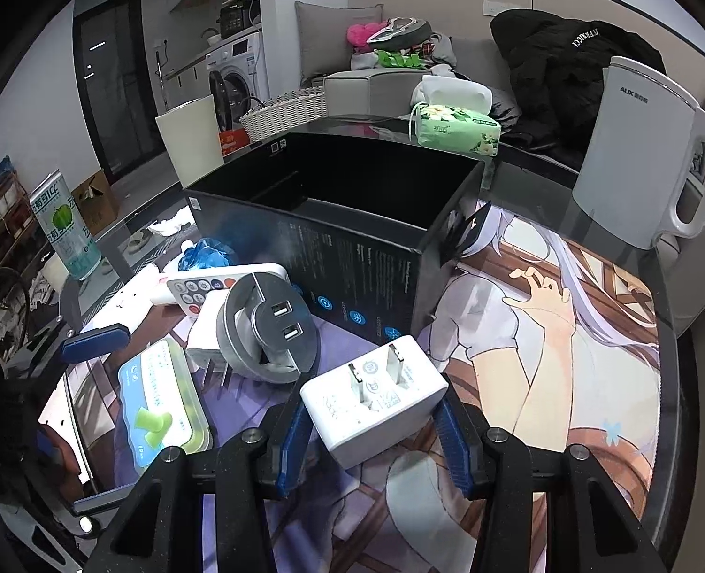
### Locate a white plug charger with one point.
(373, 400)

